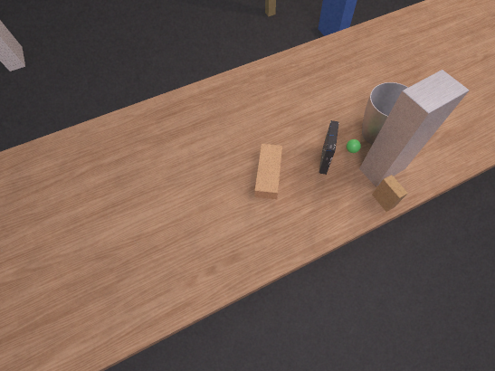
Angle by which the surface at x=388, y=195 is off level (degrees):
90
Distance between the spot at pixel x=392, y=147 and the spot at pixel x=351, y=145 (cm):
13.0
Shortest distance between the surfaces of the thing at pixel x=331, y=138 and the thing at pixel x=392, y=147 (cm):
6.9
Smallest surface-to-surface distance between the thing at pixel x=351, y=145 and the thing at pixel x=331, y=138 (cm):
3.4
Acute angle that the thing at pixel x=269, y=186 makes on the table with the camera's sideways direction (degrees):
82
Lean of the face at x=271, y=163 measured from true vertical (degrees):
90
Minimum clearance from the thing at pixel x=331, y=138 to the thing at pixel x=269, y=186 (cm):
8.6
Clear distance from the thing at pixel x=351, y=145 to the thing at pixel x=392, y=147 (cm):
3.2
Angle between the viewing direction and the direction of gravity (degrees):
28
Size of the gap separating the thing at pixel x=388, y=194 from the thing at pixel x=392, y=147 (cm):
1.0
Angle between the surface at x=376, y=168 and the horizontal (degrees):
90
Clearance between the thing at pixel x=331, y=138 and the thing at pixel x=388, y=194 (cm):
10.4
